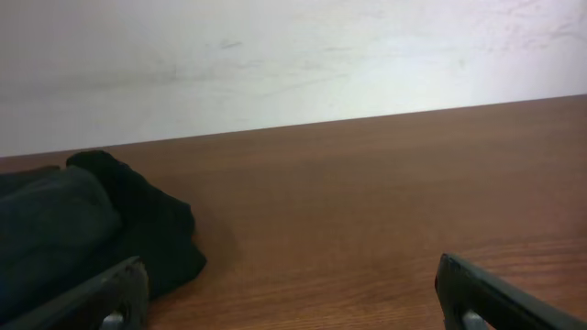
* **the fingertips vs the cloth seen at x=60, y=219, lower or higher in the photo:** lower
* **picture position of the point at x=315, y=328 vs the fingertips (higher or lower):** lower
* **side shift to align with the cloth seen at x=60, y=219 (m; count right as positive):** -0.191
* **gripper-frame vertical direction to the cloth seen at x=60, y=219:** down
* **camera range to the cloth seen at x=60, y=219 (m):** 0.241
